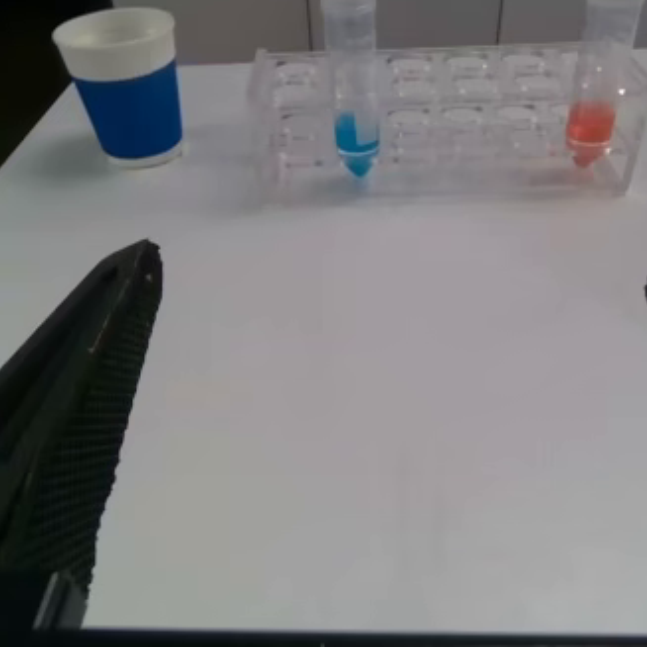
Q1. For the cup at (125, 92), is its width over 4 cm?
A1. yes

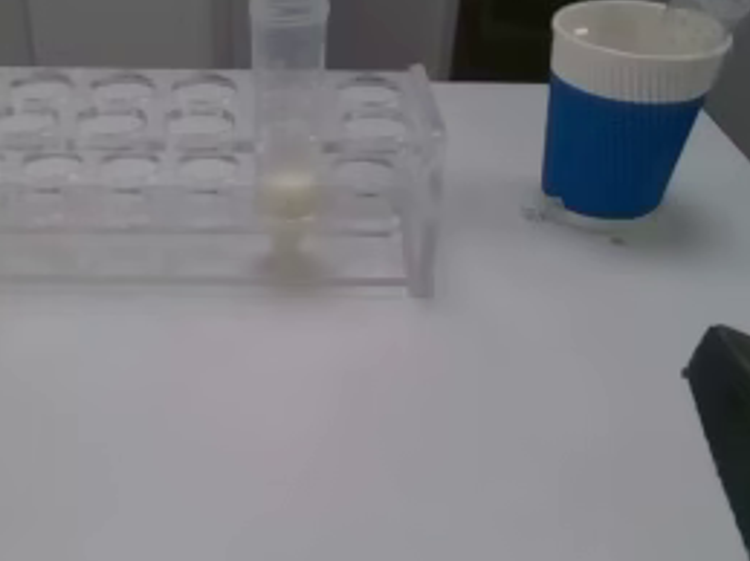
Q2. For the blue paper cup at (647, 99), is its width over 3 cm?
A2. yes

